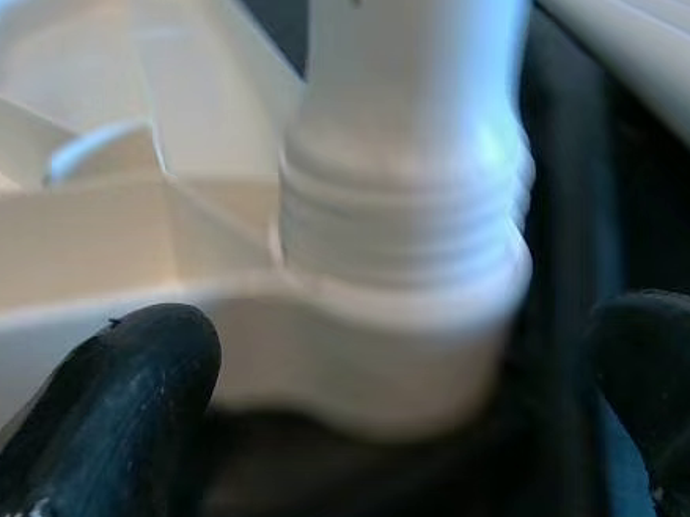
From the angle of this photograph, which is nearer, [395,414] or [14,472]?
[14,472]

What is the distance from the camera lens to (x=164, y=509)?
0.078m

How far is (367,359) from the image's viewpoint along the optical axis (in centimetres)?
11.7

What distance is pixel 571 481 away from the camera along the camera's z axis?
0.111 metres

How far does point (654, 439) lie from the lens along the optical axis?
8.1 cm

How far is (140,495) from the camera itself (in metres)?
0.070

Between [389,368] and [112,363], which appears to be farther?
[389,368]

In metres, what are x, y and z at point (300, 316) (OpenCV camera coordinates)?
(-0.008, 0.011, 0.117)

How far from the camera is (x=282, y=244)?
0.399ft

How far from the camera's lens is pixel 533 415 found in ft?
0.395

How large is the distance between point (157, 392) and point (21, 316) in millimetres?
48

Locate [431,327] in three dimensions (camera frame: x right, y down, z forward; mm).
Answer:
(16, 13, 115)

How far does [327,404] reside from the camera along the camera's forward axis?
0.124 meters

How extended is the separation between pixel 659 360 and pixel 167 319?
6.5 centimetres

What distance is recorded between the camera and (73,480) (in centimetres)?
6.1

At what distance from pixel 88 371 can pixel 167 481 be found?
0.018 metres

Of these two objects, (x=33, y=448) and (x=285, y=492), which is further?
(x=285, y=492)

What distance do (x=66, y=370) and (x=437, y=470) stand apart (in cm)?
7.1

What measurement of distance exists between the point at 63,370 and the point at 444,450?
7.2 centimetres

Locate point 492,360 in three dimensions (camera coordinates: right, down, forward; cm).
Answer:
(2.9, 2.0, 12.3)

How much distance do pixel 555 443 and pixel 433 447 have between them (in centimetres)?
2.3
